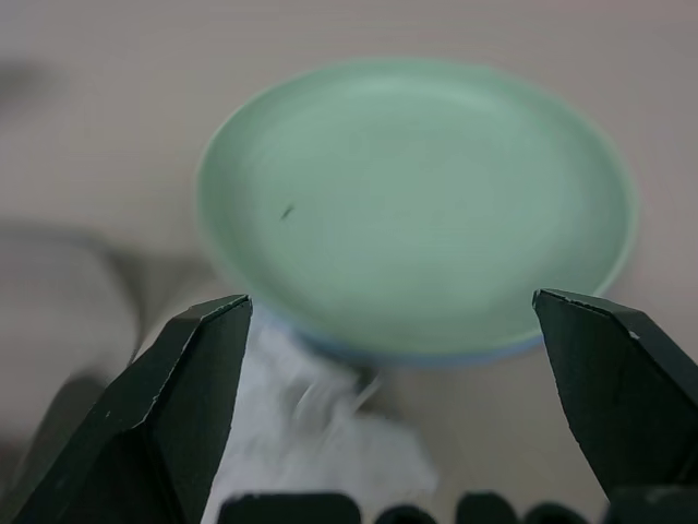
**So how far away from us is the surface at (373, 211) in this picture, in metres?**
It's roughly 0.212 metres from the lens.

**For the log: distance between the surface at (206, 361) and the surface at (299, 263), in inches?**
My estimate is 4.6 inches.

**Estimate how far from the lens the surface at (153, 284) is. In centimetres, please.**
18.7 centimetres from the camera.

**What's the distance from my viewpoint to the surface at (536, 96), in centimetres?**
It's 24.5 centimetres away.

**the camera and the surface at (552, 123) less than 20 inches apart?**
Yes

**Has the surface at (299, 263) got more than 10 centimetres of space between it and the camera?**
Yes

